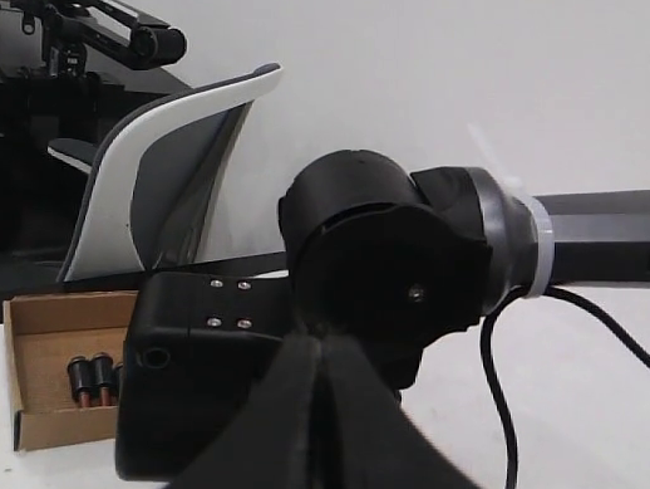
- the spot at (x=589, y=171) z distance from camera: 82.4 cm
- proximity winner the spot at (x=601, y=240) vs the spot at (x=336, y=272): the spot at (x=336, y=272)
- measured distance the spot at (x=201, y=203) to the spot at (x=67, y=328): 46.7 cm
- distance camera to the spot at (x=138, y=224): 76.9 cm
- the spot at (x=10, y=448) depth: 48.8 cm
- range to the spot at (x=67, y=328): 62.5 cm
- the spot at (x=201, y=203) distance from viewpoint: 106.3 cm
